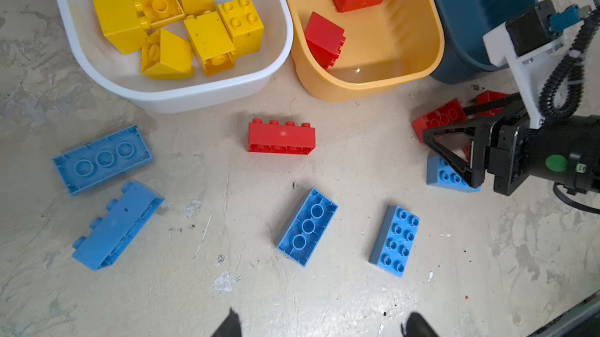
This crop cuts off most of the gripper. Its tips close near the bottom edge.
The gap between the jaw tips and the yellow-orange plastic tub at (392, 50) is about 325 mm.
